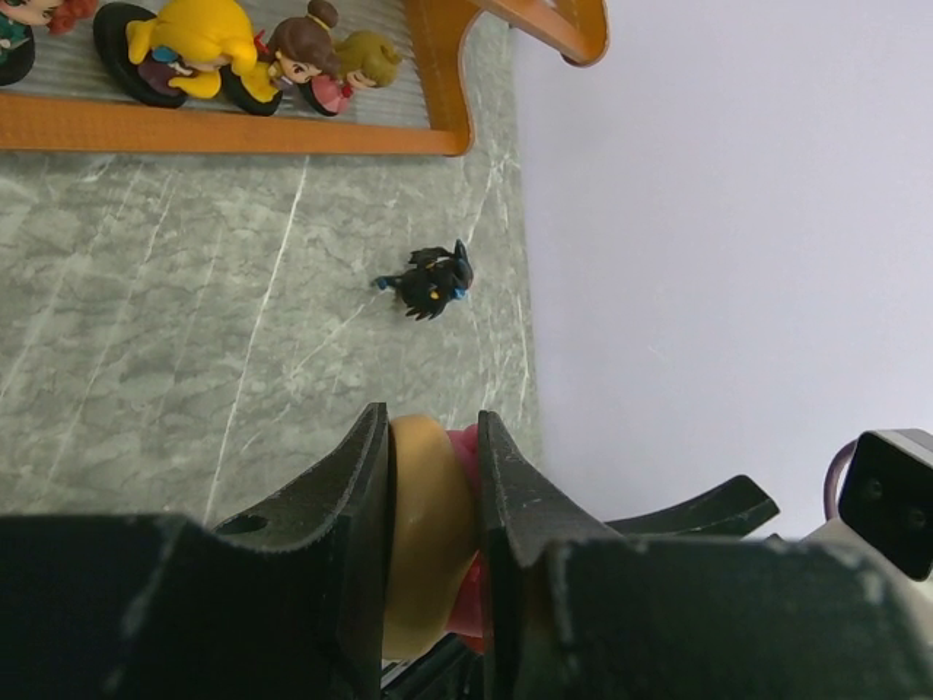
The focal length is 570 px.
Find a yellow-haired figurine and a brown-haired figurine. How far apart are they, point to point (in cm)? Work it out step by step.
Yellow-haired figurine: at (166, 57), depth ≈ 24.6 cm
Brown-haired figurine: at (296, 54), depth ≈ 29.2 cm
Gap across the image ≈ 5.0 cm
Depth gap = 29.2 - 24.6 = 4.6 cm
Total distance = √(gap across the image² + depth gap²) = √(5.0² + 4.6²) = 6.8 cm
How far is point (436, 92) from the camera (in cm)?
52.8
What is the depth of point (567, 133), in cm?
76.2
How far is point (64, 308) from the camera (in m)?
0.244
